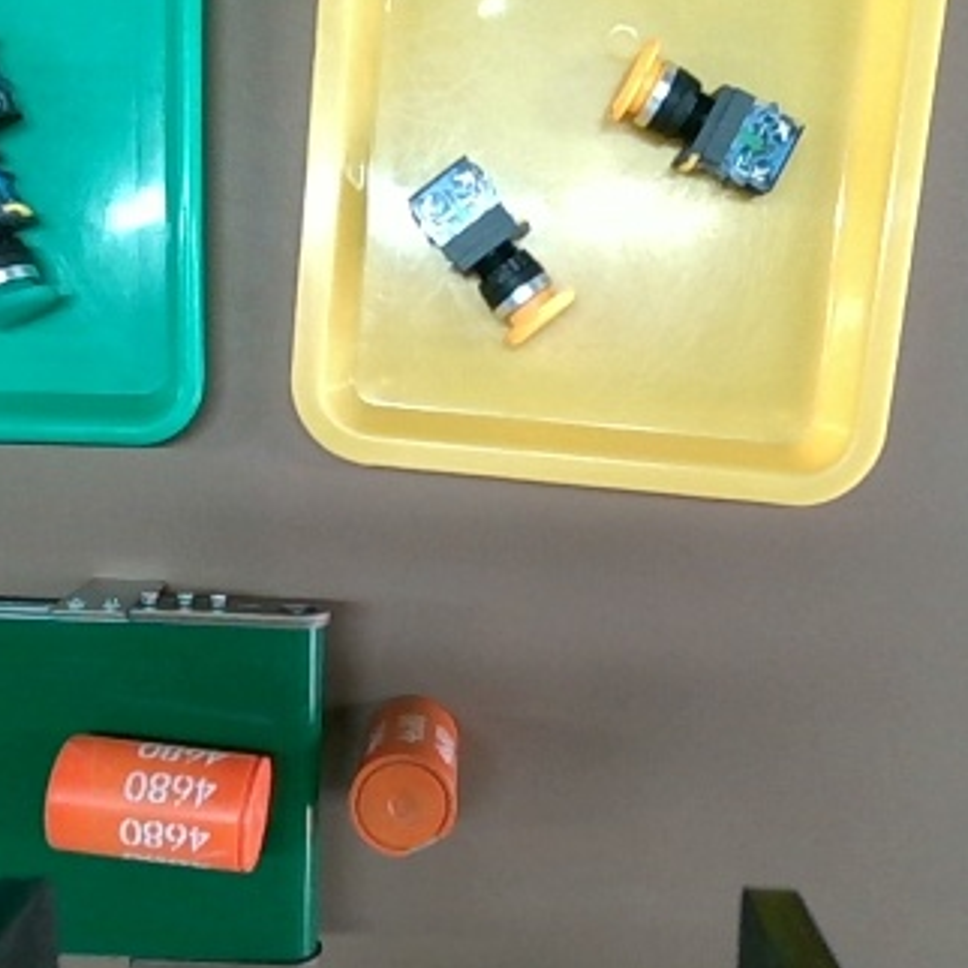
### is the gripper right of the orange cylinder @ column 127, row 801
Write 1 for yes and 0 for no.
1

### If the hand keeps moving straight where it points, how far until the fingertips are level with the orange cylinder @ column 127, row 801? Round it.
30 centimetres

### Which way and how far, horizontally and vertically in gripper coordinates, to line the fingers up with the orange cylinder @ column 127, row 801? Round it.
left: 13 centimetres, down: 10 centimetres

